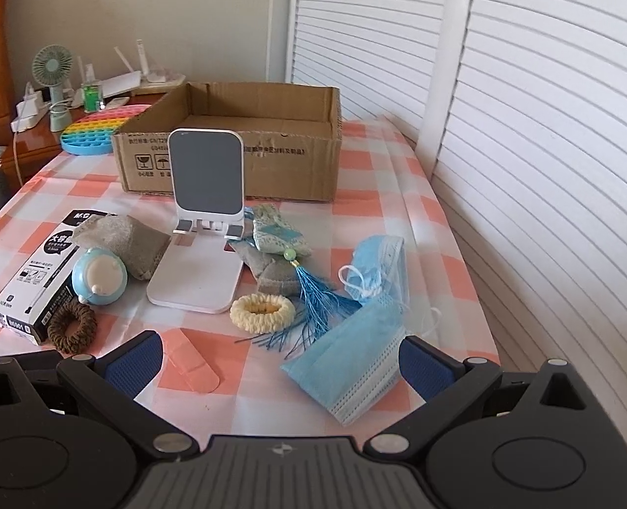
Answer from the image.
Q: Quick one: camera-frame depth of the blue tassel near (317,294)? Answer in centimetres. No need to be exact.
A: Approximately 29 cm
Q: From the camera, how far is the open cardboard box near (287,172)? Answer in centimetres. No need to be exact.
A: Approximately 38 cm
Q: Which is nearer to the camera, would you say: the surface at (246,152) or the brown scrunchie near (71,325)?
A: The brown scrunchie near (71,325)
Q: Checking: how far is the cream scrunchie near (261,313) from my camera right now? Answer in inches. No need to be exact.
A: Approximately 11 in
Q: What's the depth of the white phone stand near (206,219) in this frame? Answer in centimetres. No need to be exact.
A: Approximately 33 cm
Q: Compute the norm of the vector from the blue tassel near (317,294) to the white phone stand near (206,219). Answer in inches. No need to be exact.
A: Approximately 5 in
